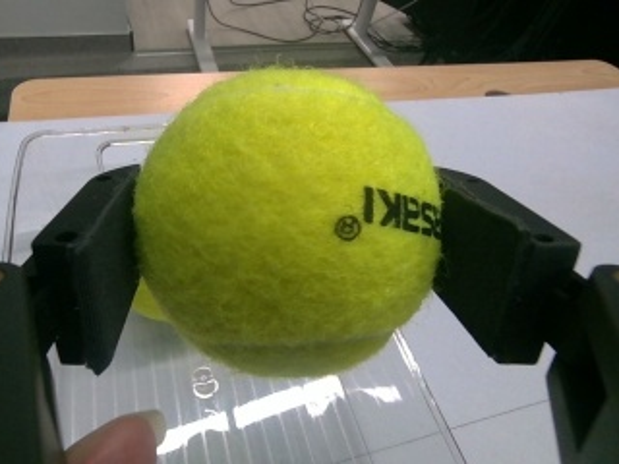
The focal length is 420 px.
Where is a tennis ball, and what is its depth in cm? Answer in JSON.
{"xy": [287, 207], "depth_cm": 7.7}
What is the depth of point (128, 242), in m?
0.095
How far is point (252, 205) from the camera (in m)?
0.077
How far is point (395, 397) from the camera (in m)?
0.236
